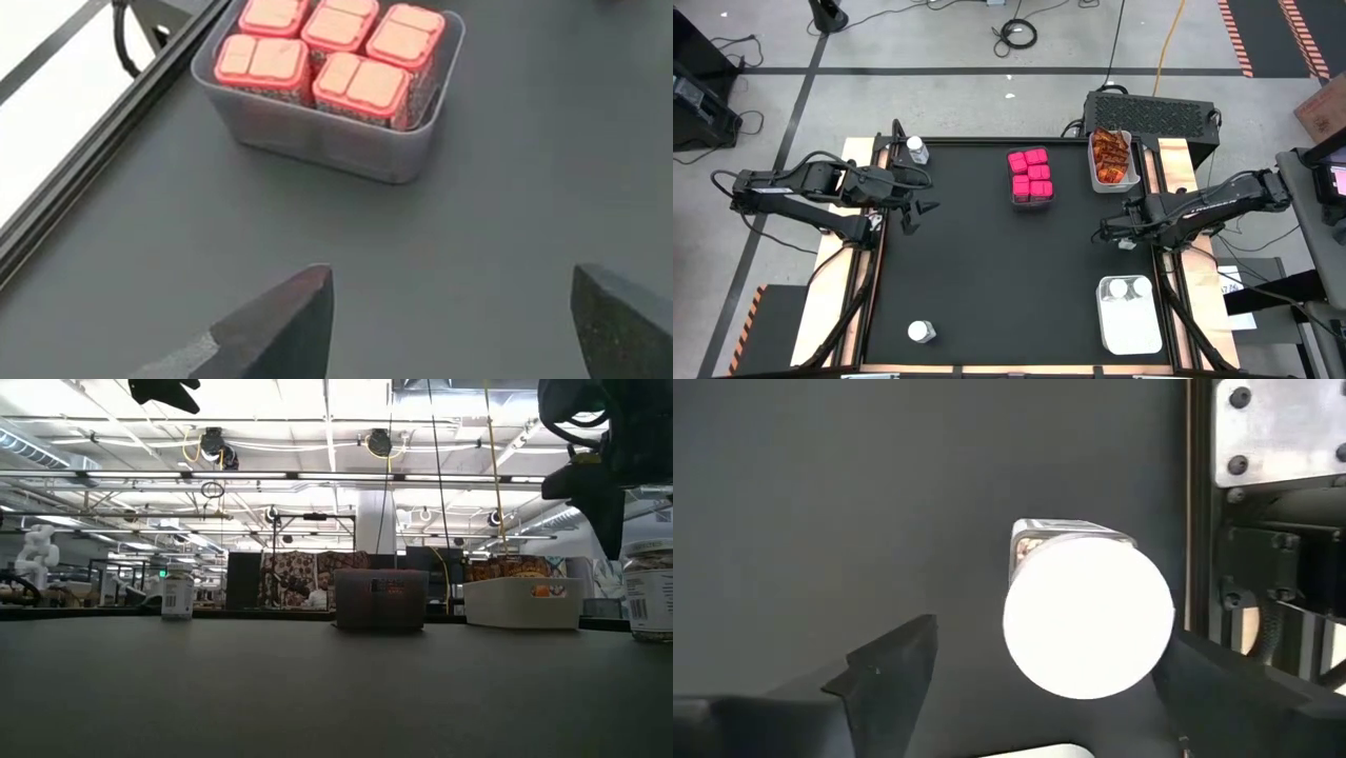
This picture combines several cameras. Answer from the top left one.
1. What's the extra depth of point column 41, row 340 beyond point column 191, row 363 (metres)?
About 0.336 meters.
2. Are the camera and the grey tray at column 339, row 148 separated by more than 0.3 meters?
yes
3. what depth is point column 552, row 87 at
Report lengths in metres.
Point column 552, row 87 sits about 0.496 meters away.
4. When you look at this photo, can you tell me which of the two, point column 508, row 243 or point column 666, row 334, is positioned farther away from the camera that took it?
Point column 508, row 243 is the more distant one.
5. distance camera point column 88, row 280
Report lengths in metres.
The camera is 0.428 meters from point column 88, row 280.
6. Now find how far point column 41, row 340 is from the grey tray at column 339, row 148. Report lengths in metres.
approx 0.258 meters
7. What's the distance to point column 516, row 331 from the camera position (metres)?
About 0.375 meters.
8. What is the direct line distance between point column 552, row 87 and point column 88, row 280 (metres)?
approx 0.438 meters
